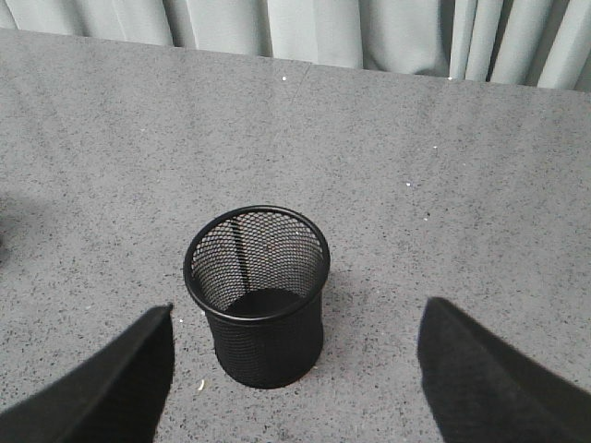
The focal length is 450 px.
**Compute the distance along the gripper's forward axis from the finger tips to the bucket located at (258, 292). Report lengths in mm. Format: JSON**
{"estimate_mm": 214}

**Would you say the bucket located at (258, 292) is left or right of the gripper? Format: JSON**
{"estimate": "left"}

